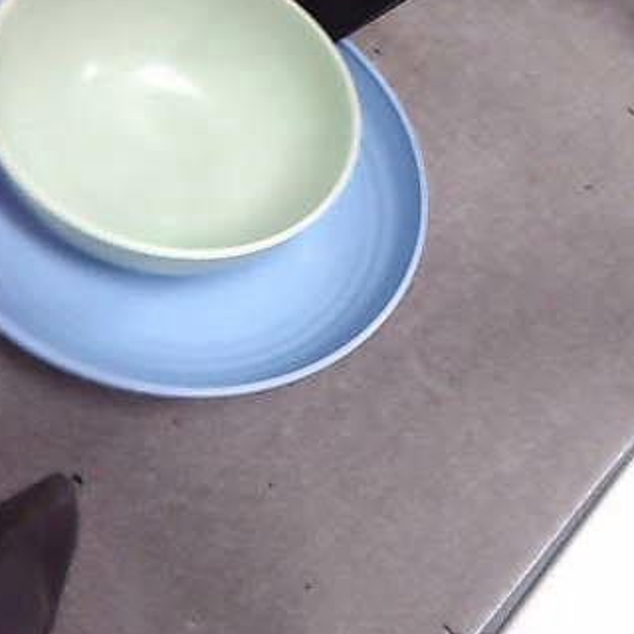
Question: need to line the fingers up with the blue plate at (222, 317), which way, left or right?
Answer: Left.

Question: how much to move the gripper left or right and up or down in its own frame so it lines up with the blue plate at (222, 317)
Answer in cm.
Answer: Left: 8.4 centimeters / down: 8.2 centimeters.

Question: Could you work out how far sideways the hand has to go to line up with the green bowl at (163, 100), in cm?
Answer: Left: 11.9 centimeters.

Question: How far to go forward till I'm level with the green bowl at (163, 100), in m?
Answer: Approximately 0.323 meters.

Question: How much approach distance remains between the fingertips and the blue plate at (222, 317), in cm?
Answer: Approximately 25.5 centimeters.

